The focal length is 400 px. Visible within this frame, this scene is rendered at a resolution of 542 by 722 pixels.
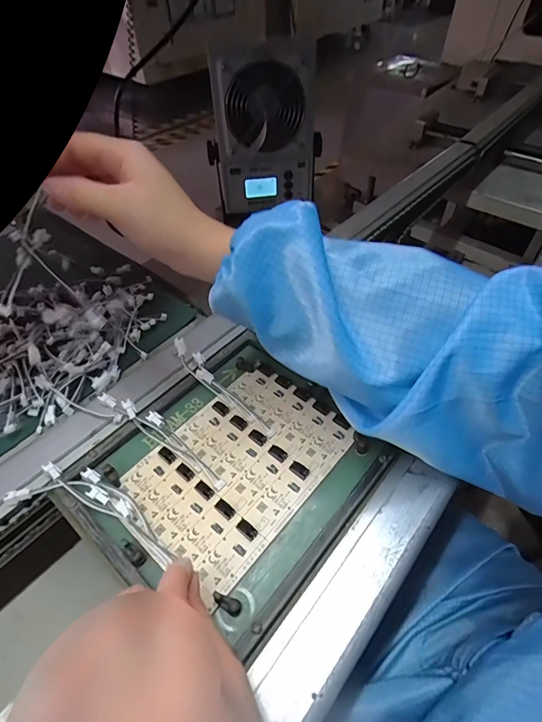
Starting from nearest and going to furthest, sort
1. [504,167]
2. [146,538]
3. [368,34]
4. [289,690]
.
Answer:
[289,690], [146,538], [504,167], [368,34]

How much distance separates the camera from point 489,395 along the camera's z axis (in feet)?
0.853

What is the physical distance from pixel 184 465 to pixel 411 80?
1.209m

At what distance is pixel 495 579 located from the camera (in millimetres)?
457

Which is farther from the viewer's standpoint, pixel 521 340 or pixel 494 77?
pixel 494 77

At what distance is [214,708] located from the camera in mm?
186

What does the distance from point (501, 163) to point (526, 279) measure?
71.7 cm

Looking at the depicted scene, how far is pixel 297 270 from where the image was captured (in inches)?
10.11

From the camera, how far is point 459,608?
0.432m

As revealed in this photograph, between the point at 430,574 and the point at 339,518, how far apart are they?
25.3 cm

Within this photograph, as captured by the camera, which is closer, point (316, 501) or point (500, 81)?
point (316, 501)

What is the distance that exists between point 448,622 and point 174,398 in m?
0.373

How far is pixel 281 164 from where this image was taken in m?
0.591

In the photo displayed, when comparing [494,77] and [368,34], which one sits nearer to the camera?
[494,77]

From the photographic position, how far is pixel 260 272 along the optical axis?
0.257 meters

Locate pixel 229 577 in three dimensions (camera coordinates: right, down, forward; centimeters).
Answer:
(-3.0, 15.7, 28.6)

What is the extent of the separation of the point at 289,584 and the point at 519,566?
363 millimetres

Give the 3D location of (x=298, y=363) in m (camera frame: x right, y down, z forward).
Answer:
(0.021, 0.001, 0.294)

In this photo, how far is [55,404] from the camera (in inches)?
14.60

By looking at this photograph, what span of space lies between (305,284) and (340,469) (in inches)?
6.70

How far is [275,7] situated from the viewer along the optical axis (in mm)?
582

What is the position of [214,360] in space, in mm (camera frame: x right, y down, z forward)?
(-59, 0, 411)

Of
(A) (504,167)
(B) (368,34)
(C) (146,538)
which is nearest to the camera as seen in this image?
(C) (146,538)
